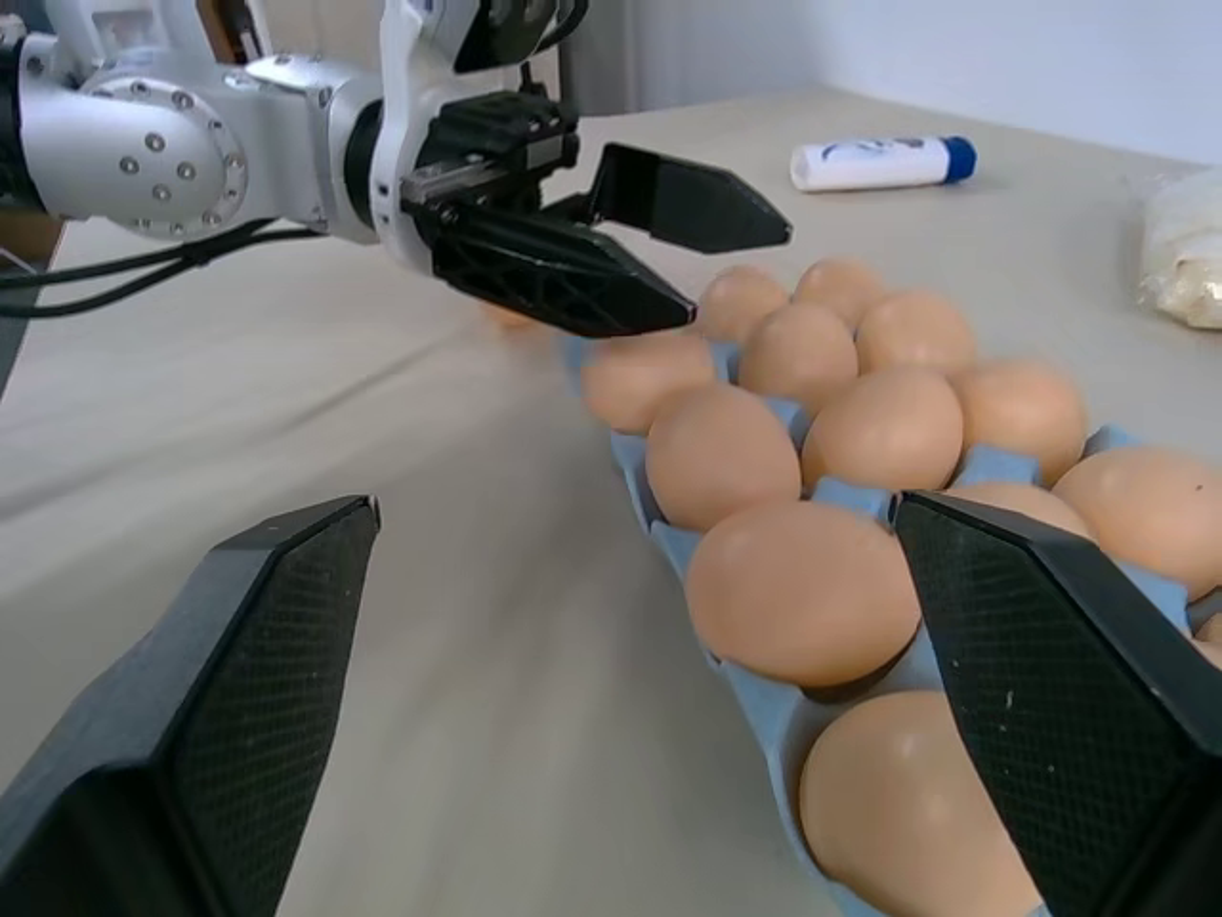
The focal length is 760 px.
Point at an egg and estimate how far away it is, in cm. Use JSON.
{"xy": [799, 587], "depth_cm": 15.3}
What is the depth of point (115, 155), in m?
0.23
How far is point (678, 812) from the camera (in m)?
0.17
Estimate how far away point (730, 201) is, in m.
0.26
